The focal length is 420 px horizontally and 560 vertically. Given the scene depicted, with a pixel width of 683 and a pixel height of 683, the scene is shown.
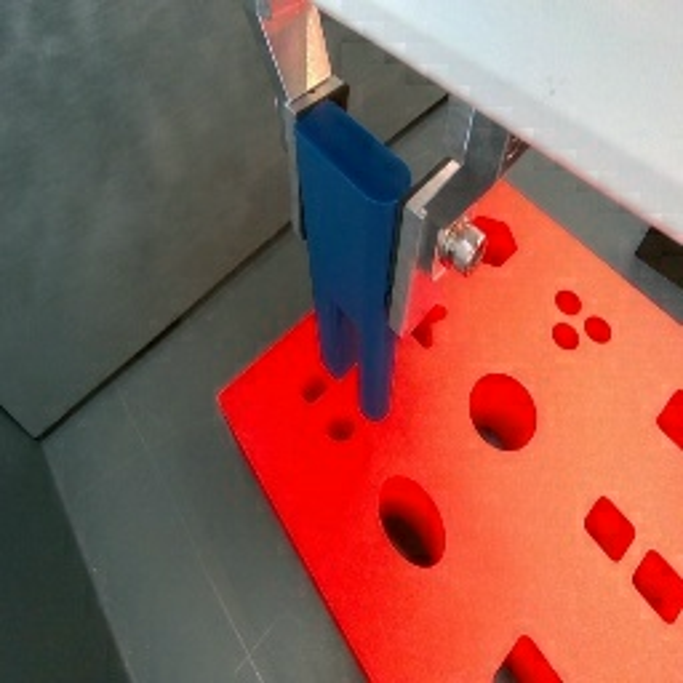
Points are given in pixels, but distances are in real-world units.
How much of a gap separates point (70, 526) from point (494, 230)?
31.4 centimetres

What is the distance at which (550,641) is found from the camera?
178 millimetres

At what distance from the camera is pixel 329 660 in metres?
0.222

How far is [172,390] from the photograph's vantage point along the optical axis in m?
0.299

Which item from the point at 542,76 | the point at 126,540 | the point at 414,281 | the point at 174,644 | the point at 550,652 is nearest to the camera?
the point at 542,76

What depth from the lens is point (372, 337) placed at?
0.146 meters

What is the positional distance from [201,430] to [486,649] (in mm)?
196

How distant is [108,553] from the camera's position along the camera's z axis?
25.2cm

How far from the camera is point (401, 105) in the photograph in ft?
1.305

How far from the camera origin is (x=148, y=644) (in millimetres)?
230

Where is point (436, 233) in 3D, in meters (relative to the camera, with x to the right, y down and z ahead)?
(0.026, -0.021, 0.107)

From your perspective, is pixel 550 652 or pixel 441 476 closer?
pixel 550 652

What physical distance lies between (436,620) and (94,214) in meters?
0.285

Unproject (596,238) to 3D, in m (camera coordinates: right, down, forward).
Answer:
(0.215, -0.065, 0.339)

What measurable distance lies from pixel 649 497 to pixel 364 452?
0.140 meters

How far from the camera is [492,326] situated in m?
0.248

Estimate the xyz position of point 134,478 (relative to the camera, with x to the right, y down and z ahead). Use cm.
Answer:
(-13.0, 6.6, 27.2)

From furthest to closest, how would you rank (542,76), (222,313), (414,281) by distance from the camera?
(222,313)
(414,281)
(542,76)

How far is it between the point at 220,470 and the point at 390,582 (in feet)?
0.426

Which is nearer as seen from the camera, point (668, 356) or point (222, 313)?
point (668, 356)

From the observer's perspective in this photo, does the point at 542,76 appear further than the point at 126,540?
No

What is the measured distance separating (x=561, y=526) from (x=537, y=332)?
0.086 metres

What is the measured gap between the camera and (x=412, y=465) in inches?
8.45
